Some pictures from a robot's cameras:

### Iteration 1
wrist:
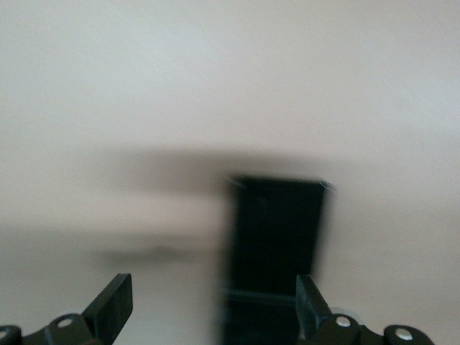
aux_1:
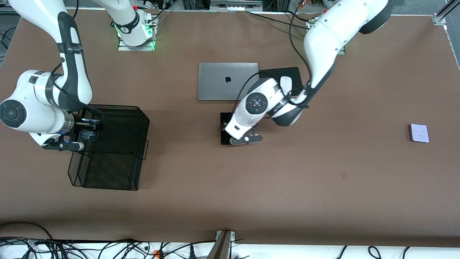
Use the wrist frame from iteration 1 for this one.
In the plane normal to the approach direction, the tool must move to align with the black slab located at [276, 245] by five centimetres right and zero centimetres up.

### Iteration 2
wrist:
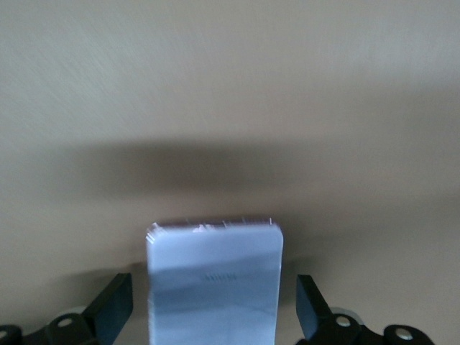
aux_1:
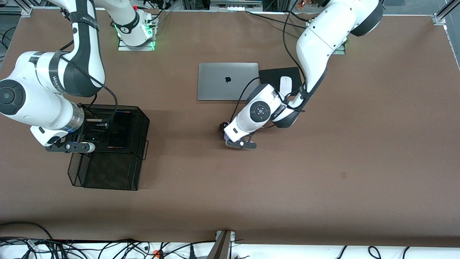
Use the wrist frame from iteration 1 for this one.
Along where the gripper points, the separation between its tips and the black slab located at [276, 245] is five centimetres.
